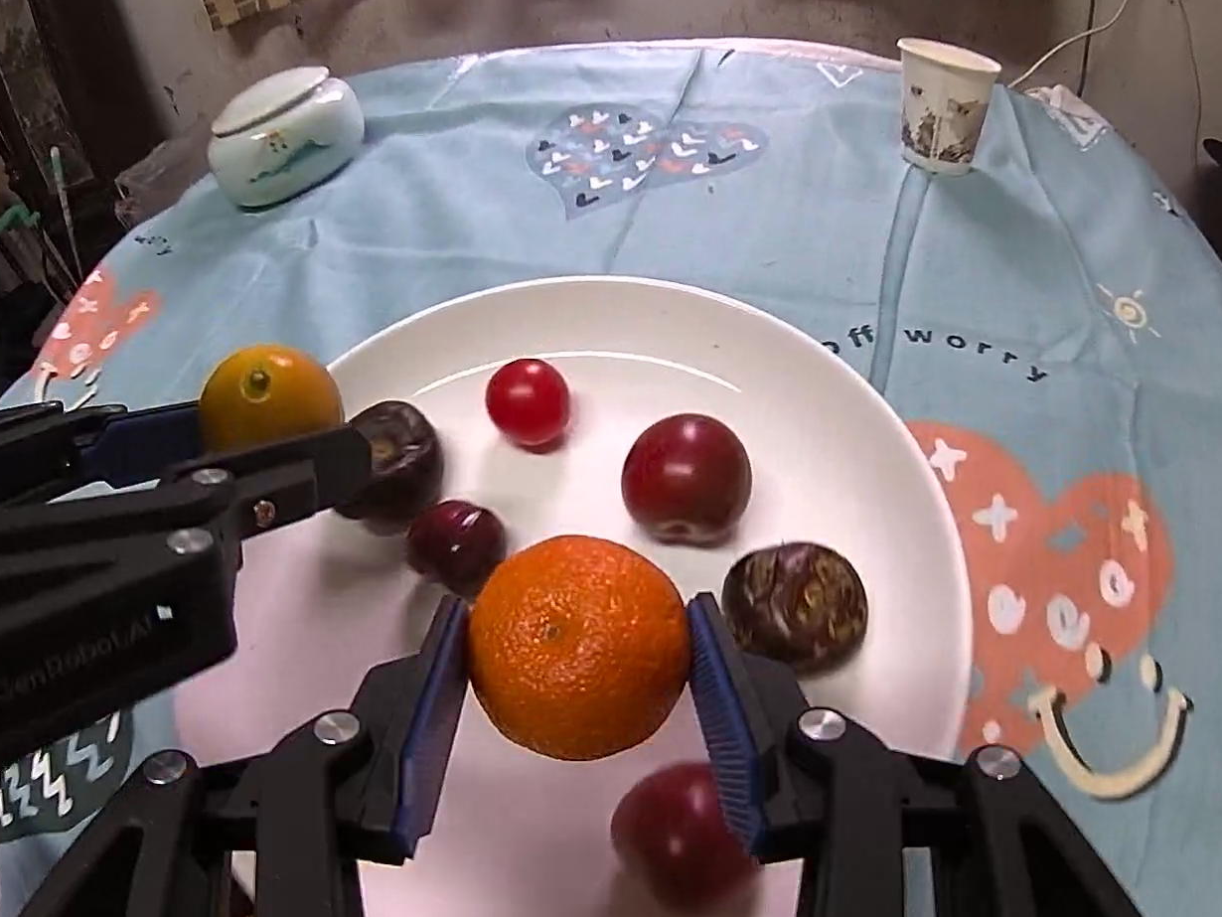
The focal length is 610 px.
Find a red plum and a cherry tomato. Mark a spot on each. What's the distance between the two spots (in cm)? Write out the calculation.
Red plum: pixel (687, 479), depth ~ 17.7 cm
Cherry tomato: pixel (529, 401), depth ~ 21.5 cm
Offset in the image plane ~ 5.6 cm
Depth offset = 21.5 - 17.7 = 3.8 cm
Distance = sqrt(offset in the image plane**2 + depth offset**2) = sqrt(5.6**2 + 3.8**2) = 6.8 cm
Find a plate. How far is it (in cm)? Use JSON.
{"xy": [790, 345], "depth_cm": 20.7}
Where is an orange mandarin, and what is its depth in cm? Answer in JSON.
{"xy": [581, 645], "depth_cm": 10.2}
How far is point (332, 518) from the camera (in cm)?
22.4
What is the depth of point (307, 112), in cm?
38.1
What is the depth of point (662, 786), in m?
0.128
